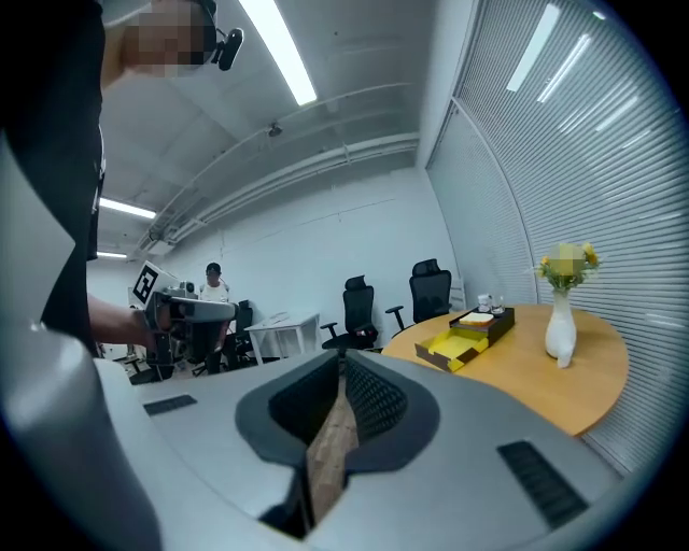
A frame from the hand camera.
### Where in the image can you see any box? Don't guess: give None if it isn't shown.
(460, 345)

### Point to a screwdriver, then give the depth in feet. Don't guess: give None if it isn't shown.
None

